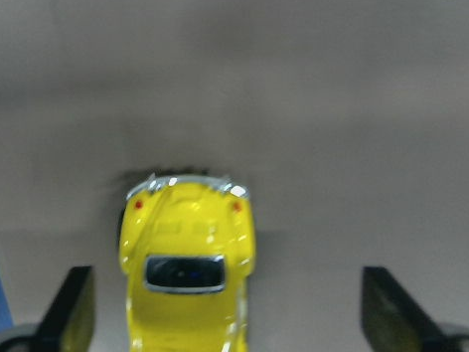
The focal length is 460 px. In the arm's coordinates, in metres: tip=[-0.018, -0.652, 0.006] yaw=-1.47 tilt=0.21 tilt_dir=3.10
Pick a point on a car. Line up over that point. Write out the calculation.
Car: at (187, 233)
Spot straight below the gripper: (224, 280)
Gap right in the picture: about -0.013 m
Gap up in the picture: about 0.025 m
Picture right, in the arm's axes = (cos(yaw), sin(yaw)) = (cos(-1.47), sin(-1.47)) = (0.101, -0.995)
Picture up, in the arm's axes = (-sin(yaw), cos(yaw)) = (0.995, 0.101)
Move = gap right * picture right + gap up * picture up = -0.013 * (0.101, -0.995) + 0.025 * (0.995, 0.101) = (0.024, 0.015) m
New position = tip + move = (-0.018, -0.652) + (0.024, 0.015) = (0.006, -0.637) m
Length of the move = sqrt(0.024^2 + 0.015^2) = 0.028 m
Lined up before the move (within 0.02 m)? 0.028 >= 0.02, so no
